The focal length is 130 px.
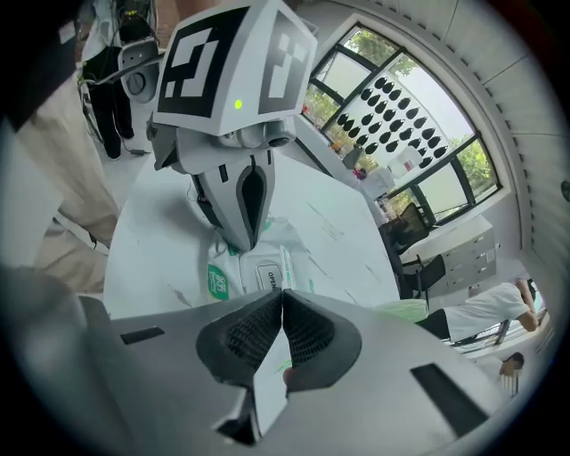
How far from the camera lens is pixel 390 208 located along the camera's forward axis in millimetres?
2053

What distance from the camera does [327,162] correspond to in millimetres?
2114

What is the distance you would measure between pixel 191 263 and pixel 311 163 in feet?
7.850

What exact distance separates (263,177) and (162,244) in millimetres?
137

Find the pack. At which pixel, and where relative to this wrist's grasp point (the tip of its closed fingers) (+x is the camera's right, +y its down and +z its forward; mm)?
(223, 276), offset (-58, 1, 21)

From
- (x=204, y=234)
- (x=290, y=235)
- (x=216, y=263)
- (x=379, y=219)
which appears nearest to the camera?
(x=216, y=263)

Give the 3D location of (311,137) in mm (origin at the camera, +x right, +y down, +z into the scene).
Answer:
(451, -1506, 2066)

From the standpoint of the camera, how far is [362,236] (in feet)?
1.280

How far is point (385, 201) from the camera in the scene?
2059mm

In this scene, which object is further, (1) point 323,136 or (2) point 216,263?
(1) point 323,136

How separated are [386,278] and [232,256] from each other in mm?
498

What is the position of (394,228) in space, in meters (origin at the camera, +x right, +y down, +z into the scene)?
(1.425, 0.051, 1.459)

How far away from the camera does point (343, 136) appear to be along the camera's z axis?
2.035 m

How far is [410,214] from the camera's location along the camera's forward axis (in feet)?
4.476

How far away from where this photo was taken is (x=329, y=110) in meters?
1.924

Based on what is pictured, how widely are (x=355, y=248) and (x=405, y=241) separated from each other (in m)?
1.772

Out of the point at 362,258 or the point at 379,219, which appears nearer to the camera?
the point at 362,258

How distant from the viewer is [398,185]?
180.8 cm
